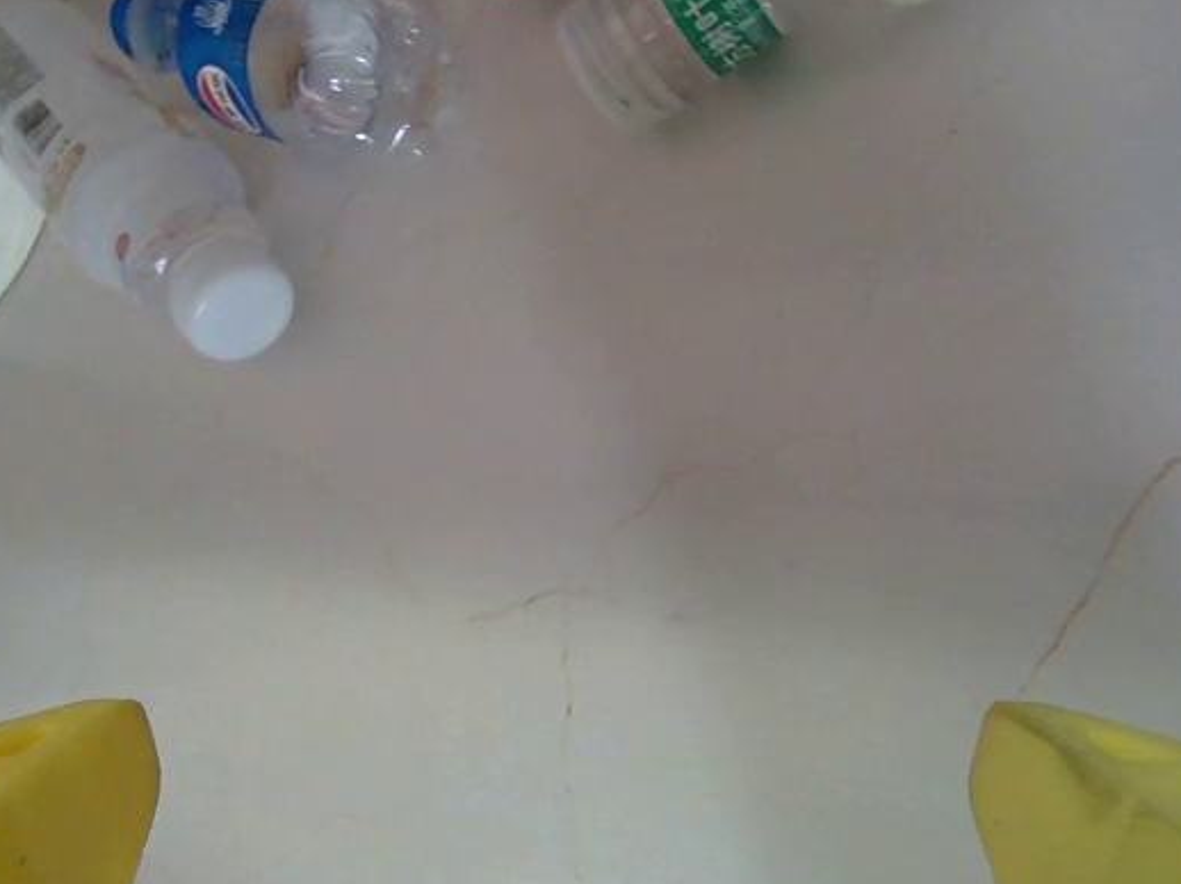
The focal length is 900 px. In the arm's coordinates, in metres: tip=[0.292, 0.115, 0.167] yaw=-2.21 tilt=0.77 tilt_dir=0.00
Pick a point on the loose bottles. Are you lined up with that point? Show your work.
Loose bottles: pixel (283, 53)
Going straight down, the gripper lands at: (868, 629)
Gap right in the picture ≈ -0.158 m
Gap up in the picture ≈ 0.172 m
Picture right, in the arm's axes = (cos(yaw), sin(yaw)) = (cos(-2.21), sin(-2.21)) = (-0.597, -0.803)
Picture up, in the arm's axes = (-sin(yaw), cos(yaw)) = (0.803, -0.597)
Move = gap right * picture right + gap up * picture up = -0.158 * (-0.597, -0.803) + 0.172 * (0.803, -0.597) = (0.232, 0.024) m
Target = tip + move = (0.292, 0.115) + (0.232, 0.024) = (0.524, 0.139) m
Distance to move = sqrt(0.232^2 + 0.024^2) = 0.233 m
Lined up (within 0.02 m)? 0.233 >= 0.02, so no
